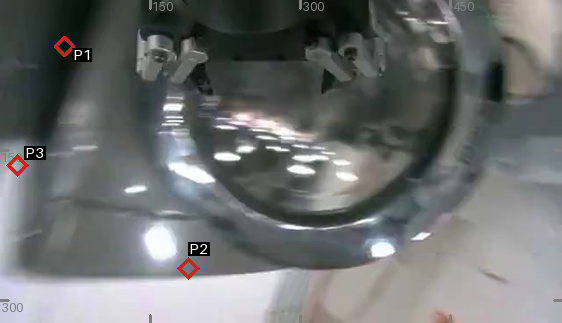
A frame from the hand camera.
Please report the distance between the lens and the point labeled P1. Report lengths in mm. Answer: 455 millimetres
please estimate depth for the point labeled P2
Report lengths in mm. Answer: 637 millimetres
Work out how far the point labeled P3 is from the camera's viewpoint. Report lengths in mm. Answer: 439 millimetres
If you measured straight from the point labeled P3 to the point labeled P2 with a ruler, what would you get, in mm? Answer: 367 millimetres
